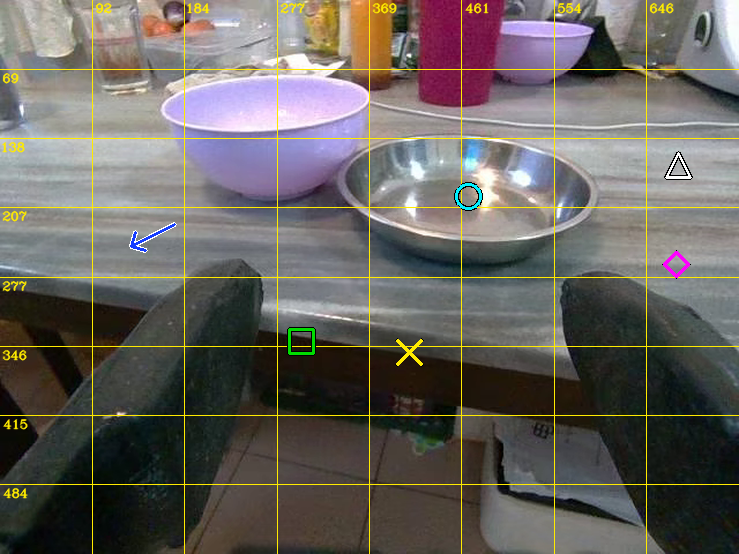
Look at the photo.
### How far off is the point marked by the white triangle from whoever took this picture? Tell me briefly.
Roughly 15.1 in.

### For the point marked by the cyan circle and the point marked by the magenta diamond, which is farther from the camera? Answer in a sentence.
It's the point marked by the cyan circle.

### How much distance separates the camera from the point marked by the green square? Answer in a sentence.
Its depth is about 9.5 in.

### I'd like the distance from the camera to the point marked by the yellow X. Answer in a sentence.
The point marked by the yellow X sits about 9.0 in away.

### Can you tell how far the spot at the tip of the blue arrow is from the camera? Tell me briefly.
11.2 in or so.

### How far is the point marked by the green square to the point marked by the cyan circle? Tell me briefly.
About 6.2 in apart.

